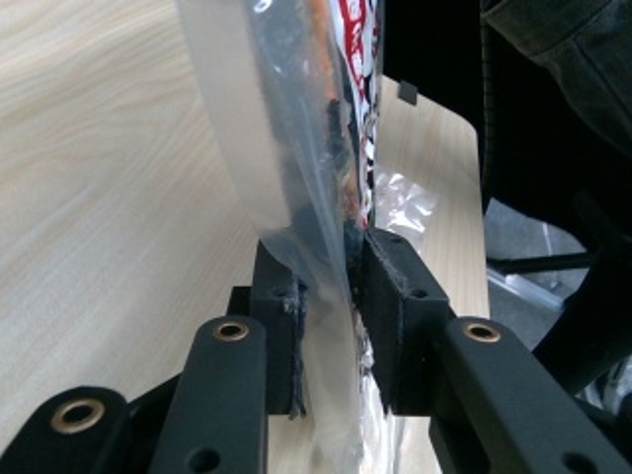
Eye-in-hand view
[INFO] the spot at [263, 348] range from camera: 68 mm
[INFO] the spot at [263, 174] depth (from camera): 84 mm
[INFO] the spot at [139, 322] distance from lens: 169 mm
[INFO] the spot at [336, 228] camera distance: 90 mm
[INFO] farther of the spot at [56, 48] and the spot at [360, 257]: the spot at [56, 48]
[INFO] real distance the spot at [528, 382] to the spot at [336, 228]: 44 mm
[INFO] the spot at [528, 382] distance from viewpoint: 62 mm
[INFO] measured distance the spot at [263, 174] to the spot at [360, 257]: 35 mm
